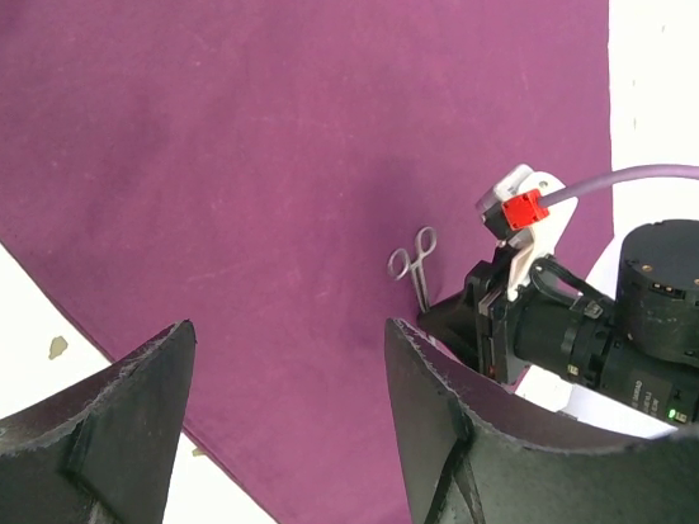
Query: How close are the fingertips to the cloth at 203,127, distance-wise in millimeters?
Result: 151 millimetres.
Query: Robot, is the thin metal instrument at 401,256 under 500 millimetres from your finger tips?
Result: Yes.
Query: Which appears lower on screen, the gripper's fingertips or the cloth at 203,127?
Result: The gripper's fingertips.
